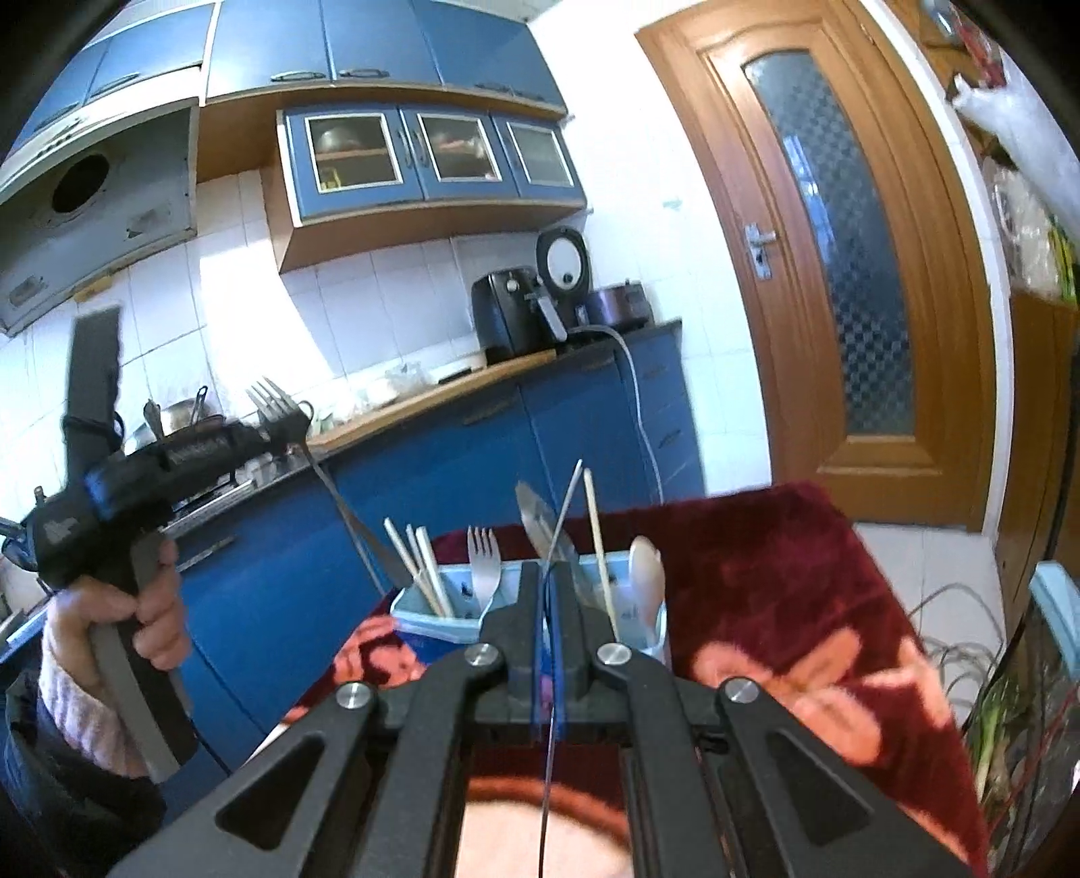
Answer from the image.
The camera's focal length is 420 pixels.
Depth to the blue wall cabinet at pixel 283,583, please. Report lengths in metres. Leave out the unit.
0.60

